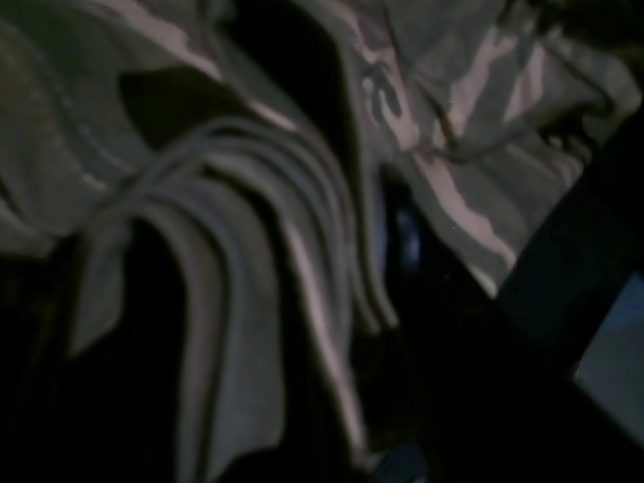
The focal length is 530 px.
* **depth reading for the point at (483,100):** 10 inches
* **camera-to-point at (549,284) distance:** 9 inches
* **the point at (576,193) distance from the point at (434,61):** 4 inches
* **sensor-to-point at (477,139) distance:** 9 inches
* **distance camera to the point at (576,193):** 10 inches
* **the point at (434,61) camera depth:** 10 inches
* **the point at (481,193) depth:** 9 inches
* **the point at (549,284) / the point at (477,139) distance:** 3 inches
